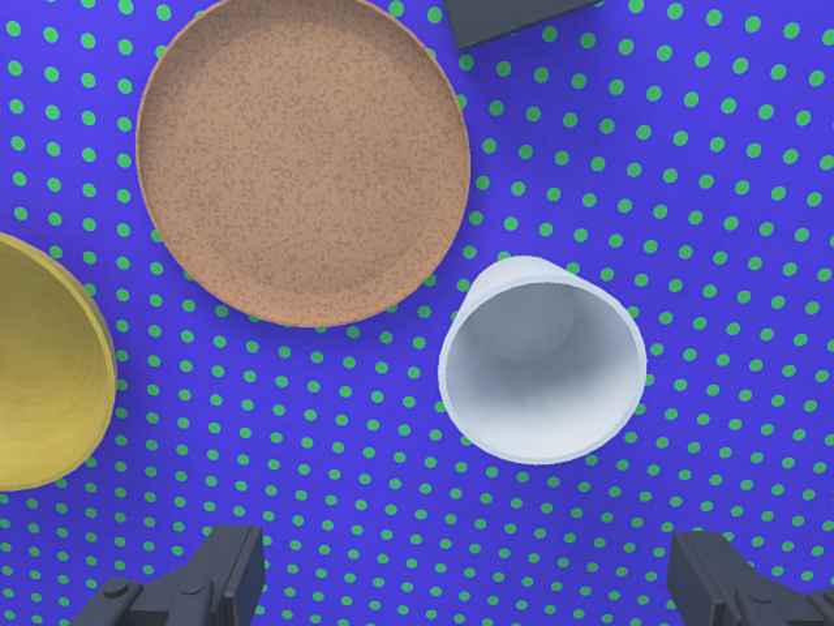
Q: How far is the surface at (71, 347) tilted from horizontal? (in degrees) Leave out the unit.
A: 2
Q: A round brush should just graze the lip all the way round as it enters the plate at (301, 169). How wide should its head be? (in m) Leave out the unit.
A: 0.158
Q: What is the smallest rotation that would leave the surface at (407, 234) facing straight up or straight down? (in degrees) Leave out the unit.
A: 0
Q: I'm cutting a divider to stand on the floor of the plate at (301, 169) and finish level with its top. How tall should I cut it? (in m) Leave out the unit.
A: 0.009
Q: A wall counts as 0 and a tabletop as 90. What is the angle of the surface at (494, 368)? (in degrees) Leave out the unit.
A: 9
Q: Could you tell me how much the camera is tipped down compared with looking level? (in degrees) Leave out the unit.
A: 71
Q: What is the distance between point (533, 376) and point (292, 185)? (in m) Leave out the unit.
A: 0.155
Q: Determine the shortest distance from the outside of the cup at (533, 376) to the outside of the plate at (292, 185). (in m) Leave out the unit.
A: 0.020
